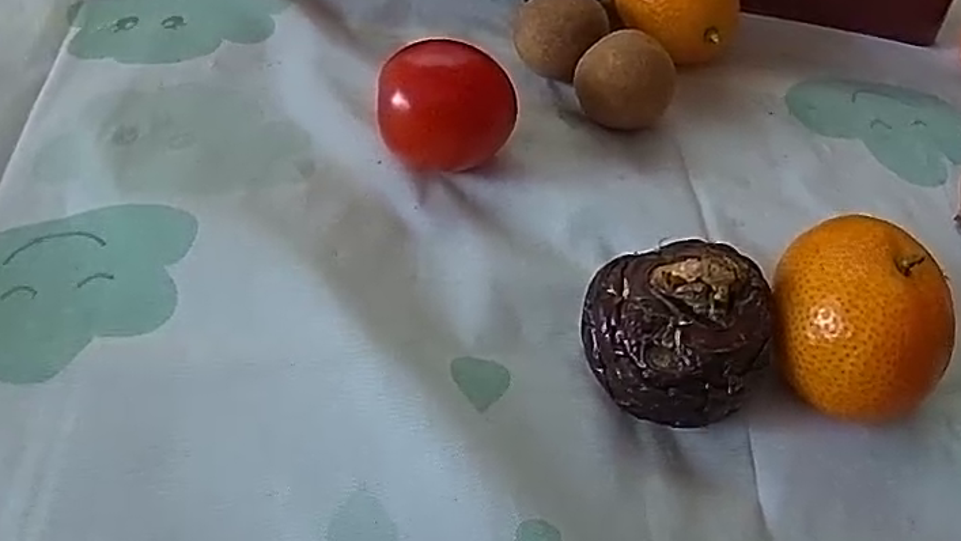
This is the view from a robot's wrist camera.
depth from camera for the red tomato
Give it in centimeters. 17.1 cm
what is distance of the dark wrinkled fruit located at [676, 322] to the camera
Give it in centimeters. 14.1 cm
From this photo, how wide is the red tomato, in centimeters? 3.1 cm
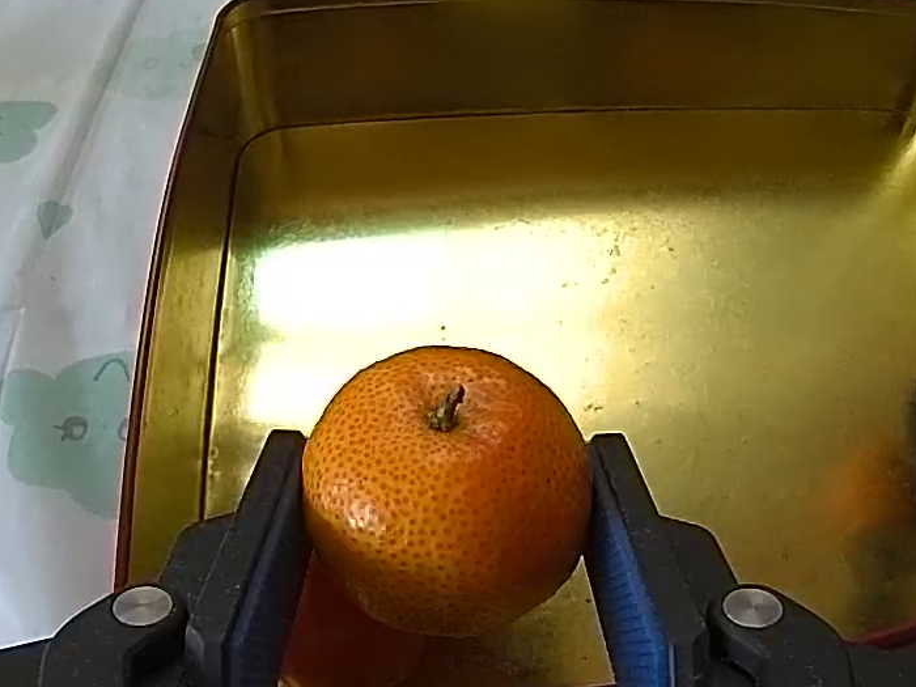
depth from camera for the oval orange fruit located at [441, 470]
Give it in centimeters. 9.5 cm
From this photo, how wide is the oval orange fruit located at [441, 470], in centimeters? 3.7 cm
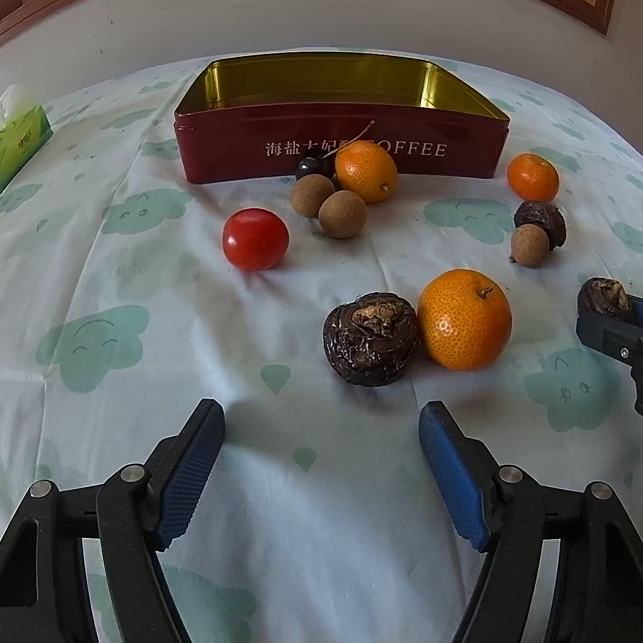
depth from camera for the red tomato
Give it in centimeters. 14.7 cm
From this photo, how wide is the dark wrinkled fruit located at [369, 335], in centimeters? 3.6 cm
